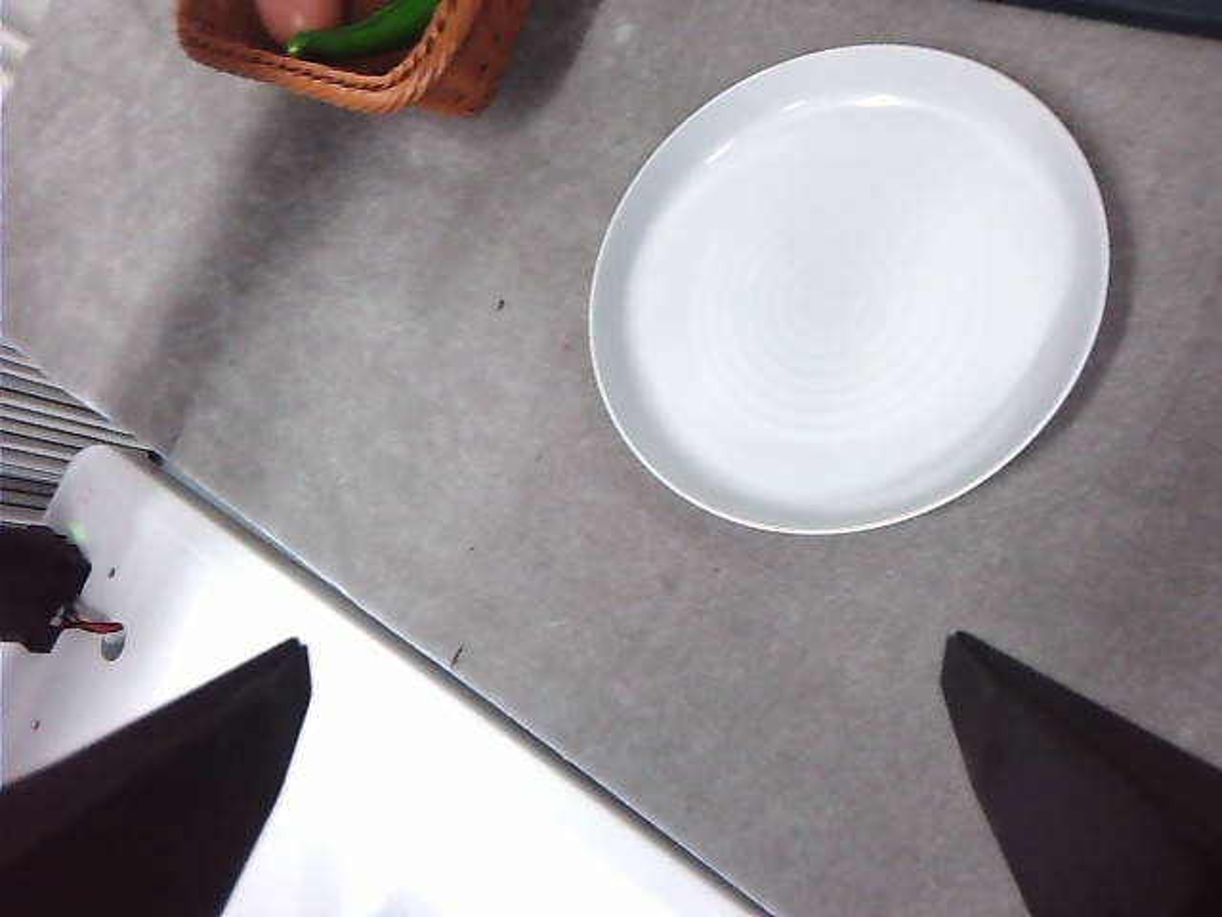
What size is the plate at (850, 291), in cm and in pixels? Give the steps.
Actual size ~ 18.5 cm
Edge pixels: (592, 289), (1104, 289)
Size in the image = 1104 - 592 = 512 px
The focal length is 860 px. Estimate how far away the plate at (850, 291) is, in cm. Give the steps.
Depth = focal length * actual size / size in the image = 860 * 18.5 / 512 = 31.1 cm
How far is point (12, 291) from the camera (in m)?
0.57
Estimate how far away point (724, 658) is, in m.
0.32
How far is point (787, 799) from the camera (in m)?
0.30
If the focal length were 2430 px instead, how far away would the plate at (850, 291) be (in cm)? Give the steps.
Depth = focal length * actual size / size in the image = 2430 * 18.5 / 512 = 87.8 cm
